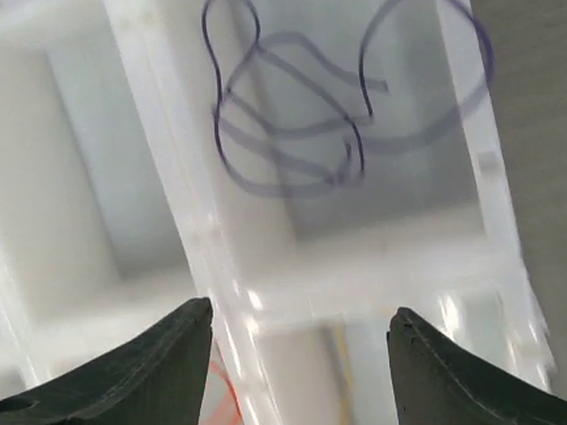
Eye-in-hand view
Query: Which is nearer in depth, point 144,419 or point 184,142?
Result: Of point 144,419 and point 184,142, the lower depth value goes to point 144,419.
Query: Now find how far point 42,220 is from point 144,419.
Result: Measured in 3D, the distance from point 144,419 to point 42,220 is 22.4 cm.
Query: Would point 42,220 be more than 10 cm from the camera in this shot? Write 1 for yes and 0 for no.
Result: 1
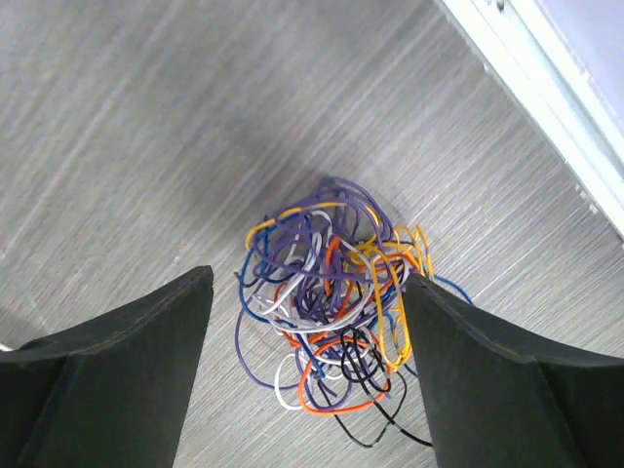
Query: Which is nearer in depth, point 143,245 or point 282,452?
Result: Of point 143,245 and point 282,452, the lower depth value goes to point 143,245.
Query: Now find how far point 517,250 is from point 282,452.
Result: Measured in 3D, the distance from point 282,452 to point 517,250 is 21.7 cm.
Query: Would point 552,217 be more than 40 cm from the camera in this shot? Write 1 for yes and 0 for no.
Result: 0
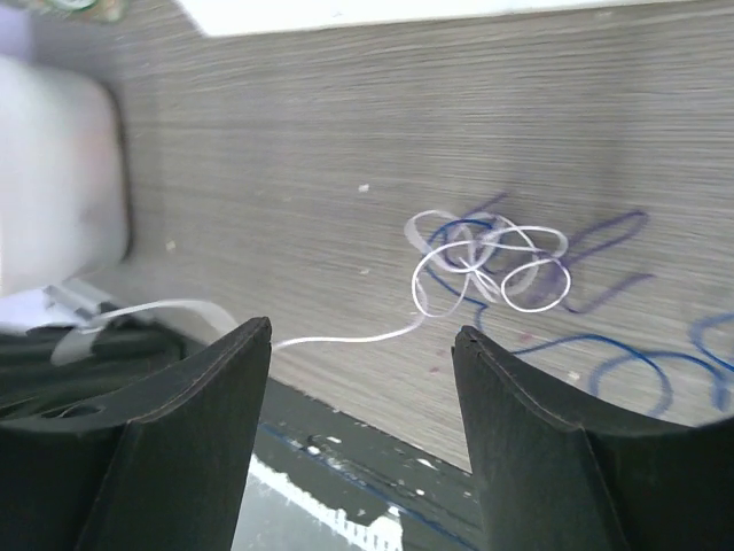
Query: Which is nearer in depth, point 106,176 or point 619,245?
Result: Of point 106,176 and point 619,245, the lower depth value goes to point 619,245.
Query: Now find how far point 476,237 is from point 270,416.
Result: Measured in 3D, the distance from point 270,416 to point 476,237 is 28.6 cm.
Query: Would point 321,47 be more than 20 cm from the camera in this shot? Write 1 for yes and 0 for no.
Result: 1
